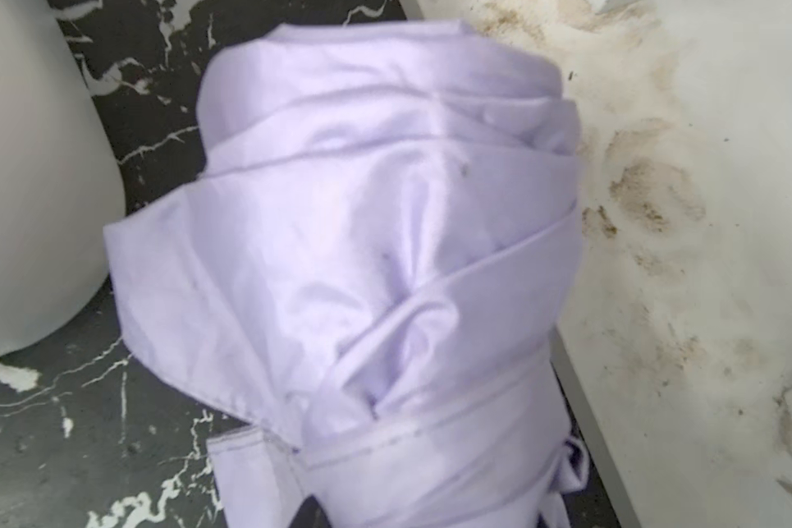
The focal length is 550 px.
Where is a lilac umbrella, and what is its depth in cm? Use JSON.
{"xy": [342, 285], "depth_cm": 7.2}
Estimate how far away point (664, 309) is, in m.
0.181
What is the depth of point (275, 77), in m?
0.080
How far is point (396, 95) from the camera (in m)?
0.074
